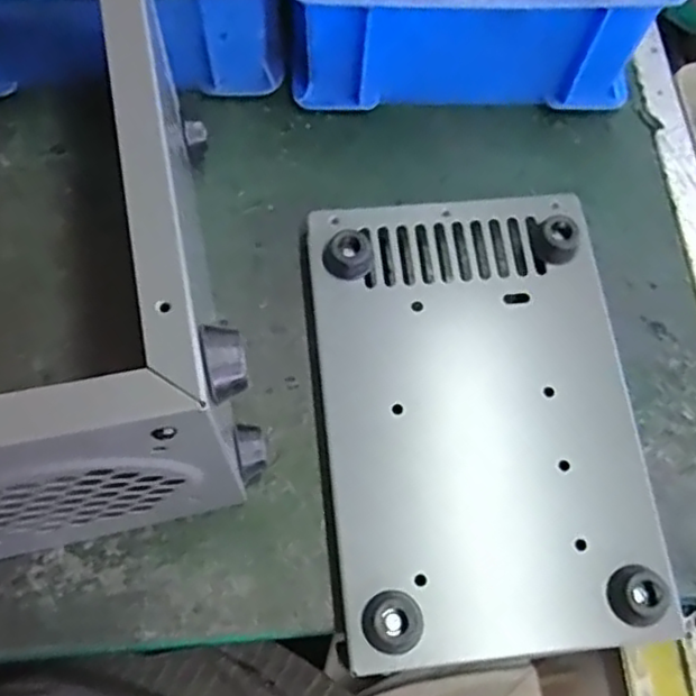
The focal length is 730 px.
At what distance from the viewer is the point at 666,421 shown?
371 millimetres

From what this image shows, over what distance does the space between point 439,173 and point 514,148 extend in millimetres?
48

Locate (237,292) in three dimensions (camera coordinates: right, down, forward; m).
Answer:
(-0.058, -0.028, 0.386)

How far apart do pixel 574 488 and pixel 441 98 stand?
23.7 centimetres

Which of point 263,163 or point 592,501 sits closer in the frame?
point 592,501

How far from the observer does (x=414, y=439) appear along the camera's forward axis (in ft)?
1.14

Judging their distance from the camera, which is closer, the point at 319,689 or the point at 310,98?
the point at 310,98

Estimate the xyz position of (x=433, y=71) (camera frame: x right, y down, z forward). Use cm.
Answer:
(4.8, -15.3, 41.5)

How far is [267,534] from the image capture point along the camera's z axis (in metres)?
0.34

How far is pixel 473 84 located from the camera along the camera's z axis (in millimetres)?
429

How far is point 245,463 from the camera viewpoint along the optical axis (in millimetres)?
329

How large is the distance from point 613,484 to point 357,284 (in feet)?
0.52

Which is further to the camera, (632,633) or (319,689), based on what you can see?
(319,689)

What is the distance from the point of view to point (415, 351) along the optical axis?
1.194 ft

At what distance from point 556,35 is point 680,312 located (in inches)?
6.35

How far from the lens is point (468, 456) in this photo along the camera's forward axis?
0.34 metres

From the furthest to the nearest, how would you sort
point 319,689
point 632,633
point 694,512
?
point 319,689 > point 694,512 > point 632,633

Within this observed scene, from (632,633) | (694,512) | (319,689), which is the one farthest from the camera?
(319,689)

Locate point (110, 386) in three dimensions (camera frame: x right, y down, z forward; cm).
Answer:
(-6.8, 1.2, 20.9)

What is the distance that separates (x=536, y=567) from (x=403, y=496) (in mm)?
67

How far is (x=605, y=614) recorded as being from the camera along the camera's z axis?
12.53 inches

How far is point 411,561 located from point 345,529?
0.108 ft

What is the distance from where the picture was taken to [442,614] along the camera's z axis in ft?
1.04
